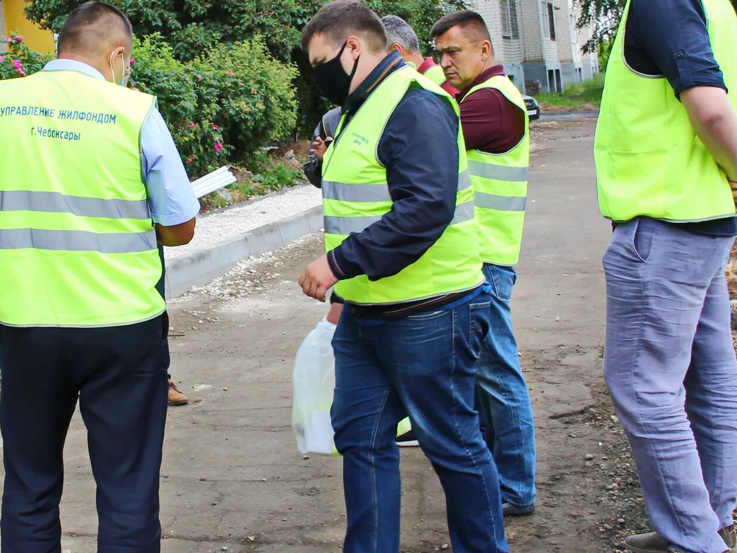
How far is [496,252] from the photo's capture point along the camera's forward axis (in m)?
5.24

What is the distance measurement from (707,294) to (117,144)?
1.89m

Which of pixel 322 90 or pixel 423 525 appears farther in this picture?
pixel 423 525

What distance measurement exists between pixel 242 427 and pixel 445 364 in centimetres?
281

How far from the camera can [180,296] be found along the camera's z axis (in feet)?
36.9

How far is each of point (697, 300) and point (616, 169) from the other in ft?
1.51

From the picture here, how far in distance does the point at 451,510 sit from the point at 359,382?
526 millimetres

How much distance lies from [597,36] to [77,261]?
33011 mm

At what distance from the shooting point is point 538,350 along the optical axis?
829 centimetres

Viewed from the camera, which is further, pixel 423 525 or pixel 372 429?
pixel 423 525

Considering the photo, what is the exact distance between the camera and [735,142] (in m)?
3.88

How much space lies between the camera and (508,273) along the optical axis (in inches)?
211

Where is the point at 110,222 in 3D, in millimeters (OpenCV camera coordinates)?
(-765, -160, 3795)

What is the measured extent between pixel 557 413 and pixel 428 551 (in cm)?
202

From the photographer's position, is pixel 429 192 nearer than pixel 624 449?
Yes

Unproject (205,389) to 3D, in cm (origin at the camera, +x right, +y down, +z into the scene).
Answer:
(-98, 68, 772)

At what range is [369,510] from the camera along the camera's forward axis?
425cm

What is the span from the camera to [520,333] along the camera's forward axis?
8859 millimetres

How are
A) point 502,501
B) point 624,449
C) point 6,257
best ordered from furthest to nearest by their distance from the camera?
point 624,449
point 502,501
point 6,257

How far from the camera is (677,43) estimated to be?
3.86m

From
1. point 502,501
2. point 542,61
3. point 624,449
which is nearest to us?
point 502,501

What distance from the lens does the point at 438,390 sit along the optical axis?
4191 millimetres

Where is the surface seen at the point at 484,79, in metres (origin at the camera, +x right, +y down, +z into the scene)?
(0.46, -0.79, 5.32)
